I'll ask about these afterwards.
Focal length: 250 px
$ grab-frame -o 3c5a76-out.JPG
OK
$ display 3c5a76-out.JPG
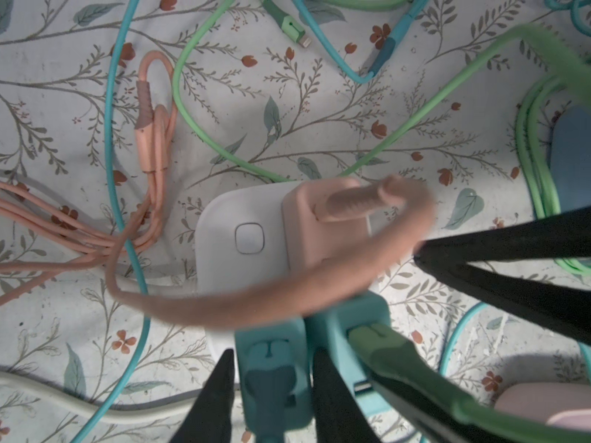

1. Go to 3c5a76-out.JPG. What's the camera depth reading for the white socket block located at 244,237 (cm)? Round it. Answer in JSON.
{"result_cm": 12}
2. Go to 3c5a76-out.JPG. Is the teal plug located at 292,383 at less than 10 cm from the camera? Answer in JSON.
{"result": true}
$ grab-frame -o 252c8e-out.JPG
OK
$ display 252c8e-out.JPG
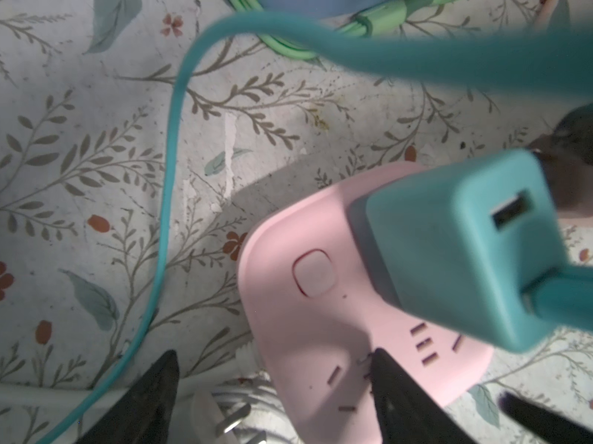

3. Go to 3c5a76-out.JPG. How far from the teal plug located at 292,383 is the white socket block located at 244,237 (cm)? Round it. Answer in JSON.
{"result_cm": 7}
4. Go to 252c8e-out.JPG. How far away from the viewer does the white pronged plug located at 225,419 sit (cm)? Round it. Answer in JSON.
{"result_cm": 11}
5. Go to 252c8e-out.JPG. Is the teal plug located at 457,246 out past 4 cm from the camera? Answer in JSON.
{"result": true}
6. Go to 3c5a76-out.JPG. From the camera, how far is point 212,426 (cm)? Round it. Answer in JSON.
{"result_cm": 6}
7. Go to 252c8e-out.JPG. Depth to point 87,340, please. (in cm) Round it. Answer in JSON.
{"result_cm": 10}
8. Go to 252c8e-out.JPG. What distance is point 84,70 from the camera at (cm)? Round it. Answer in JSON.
{"result_cm": 10}
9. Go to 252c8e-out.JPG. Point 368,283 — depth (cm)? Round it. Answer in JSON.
{"result_cm": 10}
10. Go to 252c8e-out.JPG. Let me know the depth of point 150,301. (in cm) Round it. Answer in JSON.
{"result_cm": 11}
